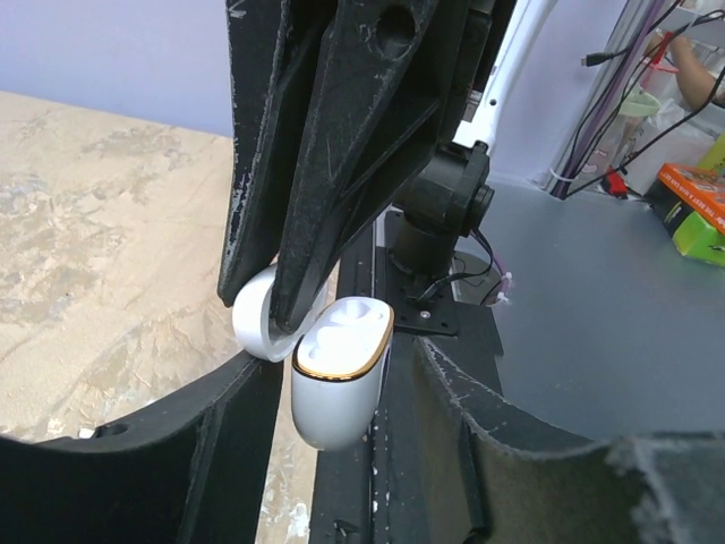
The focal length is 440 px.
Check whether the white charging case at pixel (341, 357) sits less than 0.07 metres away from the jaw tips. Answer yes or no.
yes
